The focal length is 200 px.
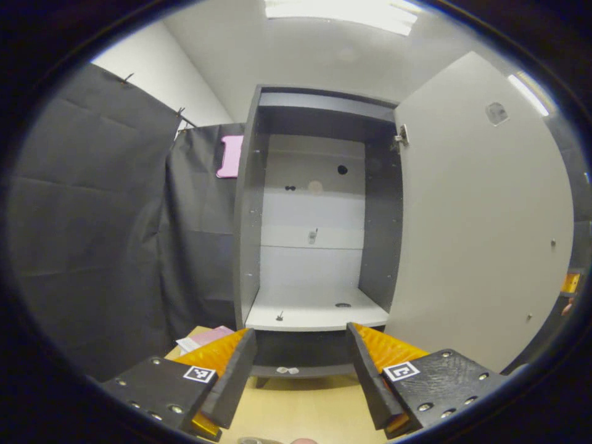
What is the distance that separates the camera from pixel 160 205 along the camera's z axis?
0.97 metres

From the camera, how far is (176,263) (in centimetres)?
94.3

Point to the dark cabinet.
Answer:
(248, 246)

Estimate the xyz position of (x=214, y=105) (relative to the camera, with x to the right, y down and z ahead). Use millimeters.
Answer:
(-1145, -1871, 2158)

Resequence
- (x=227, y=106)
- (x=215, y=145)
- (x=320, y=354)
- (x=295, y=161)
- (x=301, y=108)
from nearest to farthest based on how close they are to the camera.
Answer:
(x=301, y=108) < (x=320, y=354) < (x=295, y=161) < (x=215, y=145) < (x=227, y=106)

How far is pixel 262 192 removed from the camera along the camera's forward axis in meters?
0.65

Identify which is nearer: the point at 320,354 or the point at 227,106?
the point at 320,354

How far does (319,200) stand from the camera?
0.70m

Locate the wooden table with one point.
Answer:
(300, 407)

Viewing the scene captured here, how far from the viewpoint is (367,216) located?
67.7 centimetres

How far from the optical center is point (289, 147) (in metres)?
0.70

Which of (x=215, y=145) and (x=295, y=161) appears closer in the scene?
(x=295, y=161)

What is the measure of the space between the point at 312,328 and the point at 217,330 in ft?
1.74

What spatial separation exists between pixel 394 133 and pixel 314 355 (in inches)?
32.09

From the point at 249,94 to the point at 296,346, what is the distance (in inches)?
122.36

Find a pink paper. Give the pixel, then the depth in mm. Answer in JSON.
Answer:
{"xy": [207, 337], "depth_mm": 603}

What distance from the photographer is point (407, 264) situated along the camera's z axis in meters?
0.40

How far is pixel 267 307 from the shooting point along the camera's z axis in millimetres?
503

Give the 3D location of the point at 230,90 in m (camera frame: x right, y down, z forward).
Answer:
(-0.919, -2.113, 2.095)

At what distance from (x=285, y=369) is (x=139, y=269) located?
0.90 meters
